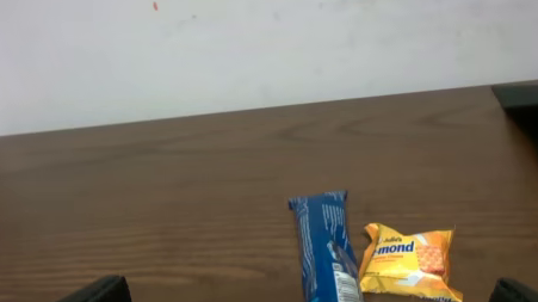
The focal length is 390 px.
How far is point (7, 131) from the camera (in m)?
0.653
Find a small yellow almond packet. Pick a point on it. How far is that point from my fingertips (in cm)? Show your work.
Where the fingertips would meet: pixel (302, 298), depth ≈ 9.5 cm
Small yellow almond packet: pixel (404, 263), depth ≈ 27.8 cm
Ahead = object depth - fingertip depth = 27.8 - 9.5 = 18.3 cm
Right of the fingertips ≈ 7.2 cm
Down from the fingertips ≈ 4.0 cm
Total distance = sqrt(ahead^2 + right^2 + down^2) = sqrt(18.3^2 + 7.2^2 + 4.0^2) = 20.1 cm
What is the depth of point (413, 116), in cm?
53.3
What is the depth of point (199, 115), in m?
0.625
